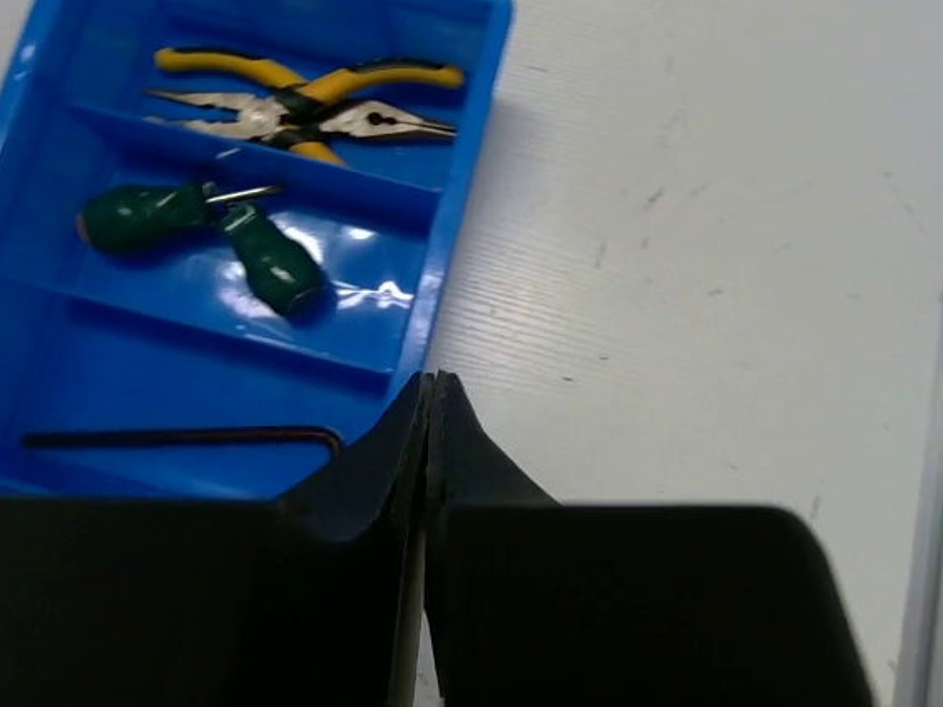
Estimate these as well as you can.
Suppose the stubby green screwdriver at (126, 218) gets nudged to the right in the picture; would it end up more centred? yes
Counting the stubby green screwdriver at (126, 218) and the stubby green-handled screwdriver at (286, 279), how many lie further right in the image than the stubby green-handled screwdriver at (286, 279): none or one? none
If this photo were printed as a transparency, would the blue tray at (56, 335) appear on the right or left when viewed face-down? right
